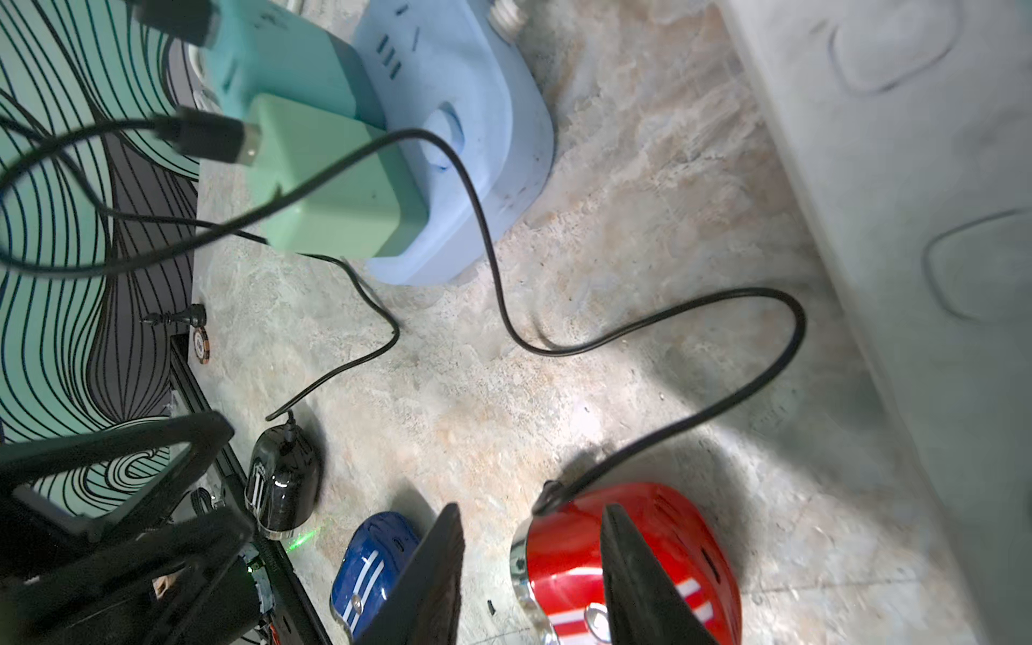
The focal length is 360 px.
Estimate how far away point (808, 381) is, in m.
0.10
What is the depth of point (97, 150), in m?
0.33
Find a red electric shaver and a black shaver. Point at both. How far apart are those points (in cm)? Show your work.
Red electric shaver: at (660, 536), depth ≈ 10.0 cm
Black shaver: at (284, 480), depth ≈ 25.0 cm
Difference across the image ≈ 20.9 cm
Depth difference = 25.0 − 10.0 = 15.0 cm
Total distance = √(difference across the image² + depth difference²) = √(20.9² + 15.0²) = 25.7 cm
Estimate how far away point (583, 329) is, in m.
0.13
